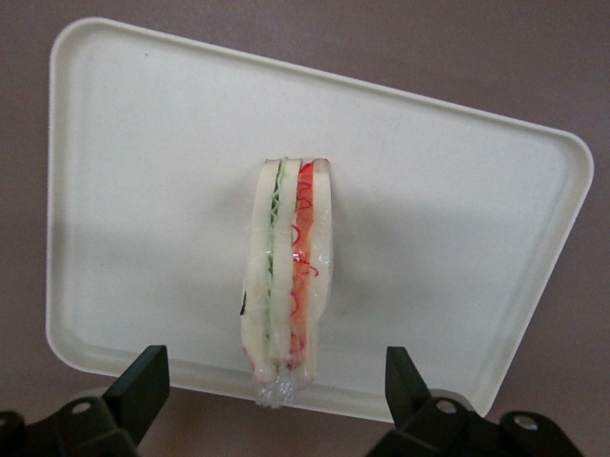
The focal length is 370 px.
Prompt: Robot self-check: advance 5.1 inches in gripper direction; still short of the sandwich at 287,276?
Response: nope

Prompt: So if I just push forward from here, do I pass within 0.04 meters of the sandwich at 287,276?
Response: yep

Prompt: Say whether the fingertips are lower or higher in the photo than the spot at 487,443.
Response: higher

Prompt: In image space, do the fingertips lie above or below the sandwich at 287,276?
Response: below

